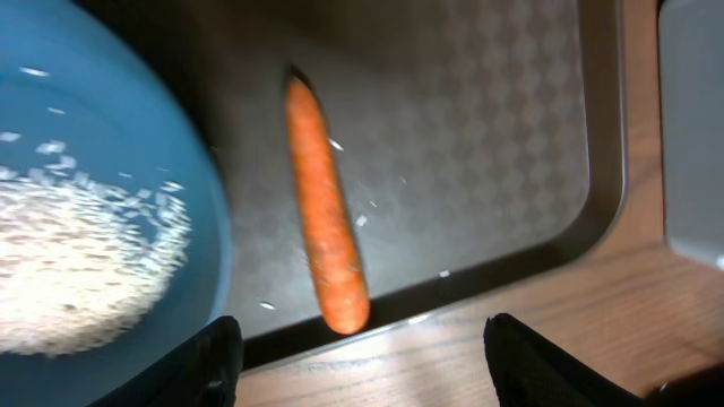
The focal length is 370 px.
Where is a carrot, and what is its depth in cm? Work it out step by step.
Pixel: (325, 215)
Endpoints: (290, 66), (351, 333)
Span in pixels = sqrt((351 - 290)**2 + (333 - 66)**2) = 274 px
Real span ~ 14.3 cm
Depth = focal length * real span / span in pixels = 370 * 14.3 / 274 = 19.3 cm
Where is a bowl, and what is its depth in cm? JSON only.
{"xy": [102, 170], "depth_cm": 17.8}
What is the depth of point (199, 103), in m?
0.177
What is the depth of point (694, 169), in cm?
20.9
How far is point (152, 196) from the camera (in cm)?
18.5
